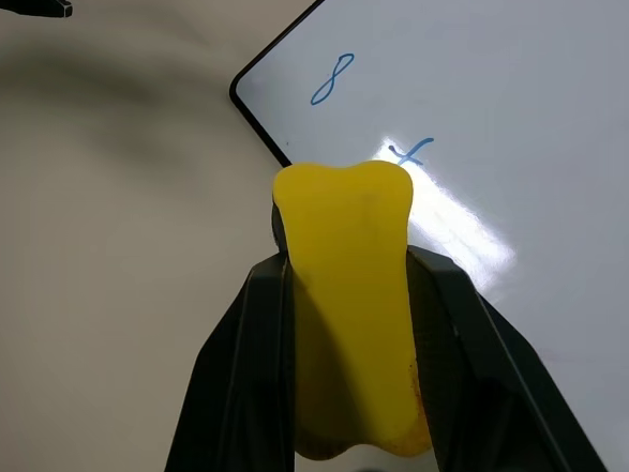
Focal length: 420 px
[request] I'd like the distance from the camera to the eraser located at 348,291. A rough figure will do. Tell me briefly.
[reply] Looks like 0.09 m.
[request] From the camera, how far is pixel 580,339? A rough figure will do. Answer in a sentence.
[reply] I'd estimate 0.15 m.
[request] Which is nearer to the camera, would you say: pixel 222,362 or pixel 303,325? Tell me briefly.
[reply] Closer: pixel 222,362
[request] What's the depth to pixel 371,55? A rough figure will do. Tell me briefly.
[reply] Close to 0.22 m.
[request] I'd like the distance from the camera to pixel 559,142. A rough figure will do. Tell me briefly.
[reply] Close to 0.17 m.
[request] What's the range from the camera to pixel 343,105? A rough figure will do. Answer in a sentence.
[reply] The depth is 0.22 m.
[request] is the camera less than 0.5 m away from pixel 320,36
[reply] yes
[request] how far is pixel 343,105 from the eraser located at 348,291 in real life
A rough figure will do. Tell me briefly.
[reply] ~0.15 m
